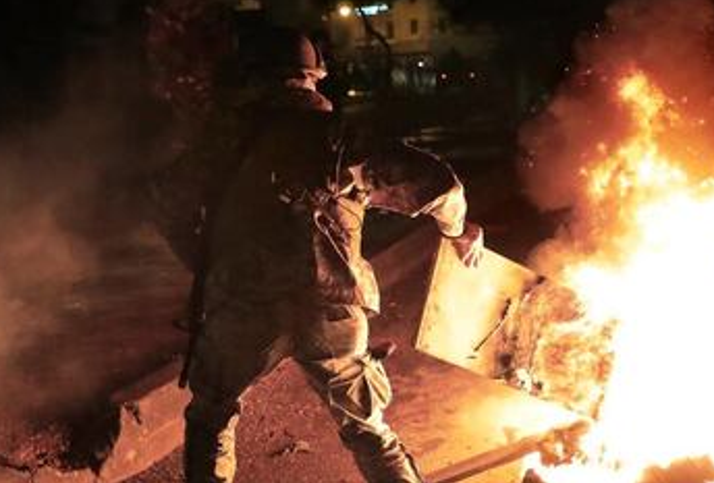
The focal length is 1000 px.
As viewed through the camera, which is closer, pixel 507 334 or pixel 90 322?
pixel 507 334

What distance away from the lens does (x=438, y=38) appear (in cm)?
6317

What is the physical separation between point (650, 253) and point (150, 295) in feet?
16.6

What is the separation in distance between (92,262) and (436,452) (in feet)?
20.4

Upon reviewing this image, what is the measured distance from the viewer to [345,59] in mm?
34138

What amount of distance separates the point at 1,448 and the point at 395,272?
214 inches

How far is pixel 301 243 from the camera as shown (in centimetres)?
411

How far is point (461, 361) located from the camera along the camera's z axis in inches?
206

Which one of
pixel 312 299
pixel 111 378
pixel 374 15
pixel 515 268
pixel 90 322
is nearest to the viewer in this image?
pixel 312 299

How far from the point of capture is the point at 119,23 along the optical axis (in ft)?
59.6

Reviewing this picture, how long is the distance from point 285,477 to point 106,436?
1.03 metres

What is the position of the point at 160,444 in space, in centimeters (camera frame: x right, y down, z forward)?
(-118, 123, 595)

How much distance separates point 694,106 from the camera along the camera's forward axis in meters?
5.86

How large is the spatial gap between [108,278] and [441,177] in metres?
6.68

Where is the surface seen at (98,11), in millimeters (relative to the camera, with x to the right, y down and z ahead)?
(-4529, -4015, 17943)

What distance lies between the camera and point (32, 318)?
8555 mm

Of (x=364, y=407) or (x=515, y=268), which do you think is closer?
(x=364, y=407)

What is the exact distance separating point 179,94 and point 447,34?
46.1 m

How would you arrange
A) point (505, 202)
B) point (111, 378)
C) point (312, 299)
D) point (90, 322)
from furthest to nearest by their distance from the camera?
point (505, 202) → point (90, 322) → point (111, 378) → point (312, 299)

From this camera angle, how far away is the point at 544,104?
6404 mm

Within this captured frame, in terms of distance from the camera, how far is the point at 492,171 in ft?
56.6

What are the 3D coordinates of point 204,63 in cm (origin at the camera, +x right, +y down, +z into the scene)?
(-256, -298, 1713)

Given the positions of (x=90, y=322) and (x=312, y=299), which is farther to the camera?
(x=90, y=322)
